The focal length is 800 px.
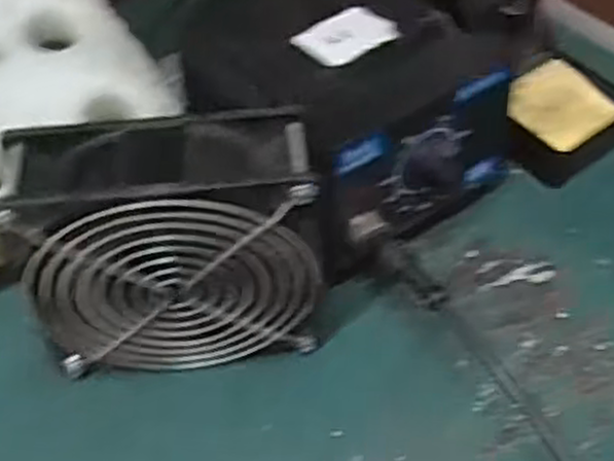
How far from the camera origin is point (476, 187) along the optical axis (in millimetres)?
422

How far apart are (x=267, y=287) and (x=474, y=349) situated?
0.11m

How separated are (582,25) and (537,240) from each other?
0.19 metres

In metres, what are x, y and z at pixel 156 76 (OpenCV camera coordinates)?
(-0.079, -0.081, 0.422)

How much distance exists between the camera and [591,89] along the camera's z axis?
45.4 cm

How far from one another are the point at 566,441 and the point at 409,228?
0.13 m

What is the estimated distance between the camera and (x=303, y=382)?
1.199 ft

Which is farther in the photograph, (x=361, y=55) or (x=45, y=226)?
(x=361, y=55)

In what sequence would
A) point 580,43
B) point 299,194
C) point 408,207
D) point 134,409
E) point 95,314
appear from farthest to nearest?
point 580,43 → point 408,207 → point 134,409 → point 95,314 → point 299,194

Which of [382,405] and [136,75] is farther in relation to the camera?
[136,75]

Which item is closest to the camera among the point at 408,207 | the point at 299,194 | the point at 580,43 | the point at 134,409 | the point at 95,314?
the point at 299,194

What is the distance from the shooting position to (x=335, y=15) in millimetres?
398

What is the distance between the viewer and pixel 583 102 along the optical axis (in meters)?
0.45

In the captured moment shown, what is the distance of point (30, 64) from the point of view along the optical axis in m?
0.41

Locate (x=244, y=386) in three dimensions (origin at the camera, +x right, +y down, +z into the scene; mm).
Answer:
(-29, 71, 365)

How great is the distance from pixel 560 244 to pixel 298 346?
5.99 inches

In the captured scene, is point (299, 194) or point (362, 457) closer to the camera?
point (299, 194)

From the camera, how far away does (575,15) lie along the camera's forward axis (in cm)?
53.2

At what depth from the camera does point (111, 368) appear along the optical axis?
37.3 centimetres

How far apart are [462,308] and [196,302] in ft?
0.45

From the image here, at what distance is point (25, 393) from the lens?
36.8 cm

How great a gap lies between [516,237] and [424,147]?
3.31 inches

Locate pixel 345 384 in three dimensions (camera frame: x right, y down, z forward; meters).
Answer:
(0.018, 0.071, 0.366)
